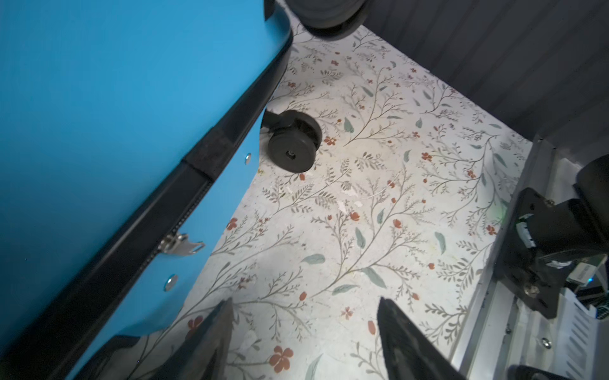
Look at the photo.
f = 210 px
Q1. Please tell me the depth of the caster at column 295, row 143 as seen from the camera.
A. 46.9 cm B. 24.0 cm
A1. B

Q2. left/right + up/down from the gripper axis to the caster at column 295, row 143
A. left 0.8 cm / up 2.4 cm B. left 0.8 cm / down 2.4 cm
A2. A

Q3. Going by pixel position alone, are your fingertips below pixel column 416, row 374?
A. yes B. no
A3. B

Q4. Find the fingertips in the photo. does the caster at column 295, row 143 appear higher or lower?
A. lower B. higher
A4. B

